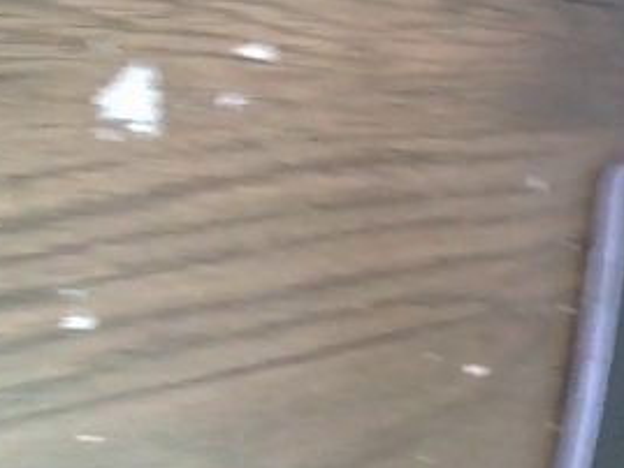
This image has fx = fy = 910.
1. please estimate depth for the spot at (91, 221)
The camera is 23.8 centimetres from the spot at (91, 221).
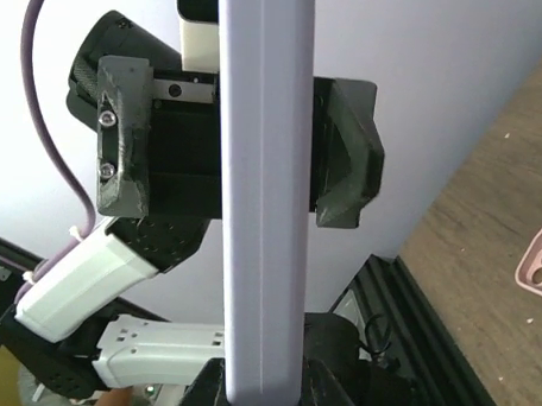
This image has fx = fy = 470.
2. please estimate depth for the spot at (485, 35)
The camera is 64.7 centimetres from the spot at (485, 35).
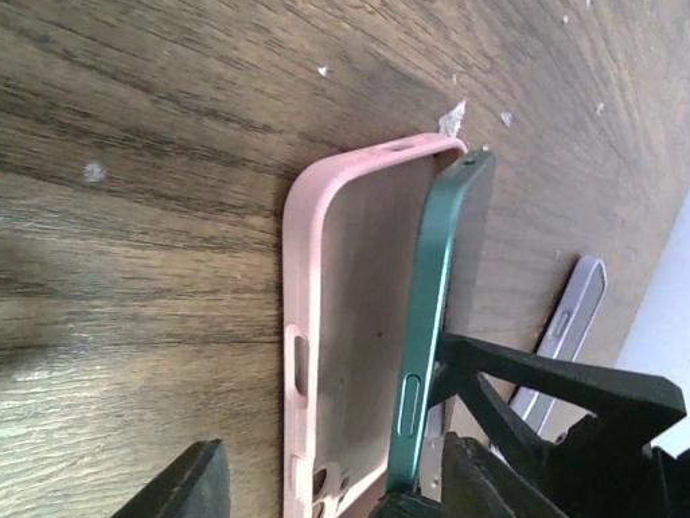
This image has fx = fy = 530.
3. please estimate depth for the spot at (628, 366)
The camera is 72.5 centimetres from the spot at (628, 366).
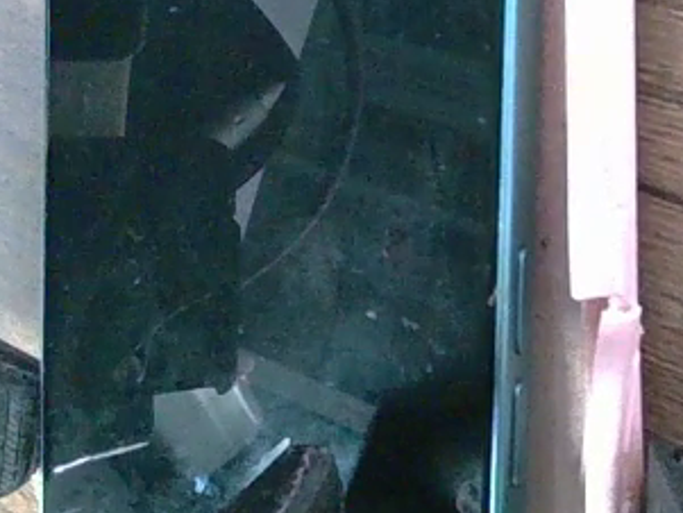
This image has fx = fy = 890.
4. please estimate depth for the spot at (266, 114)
The camera is 10.8 centimetres from the spot at (266, 114).
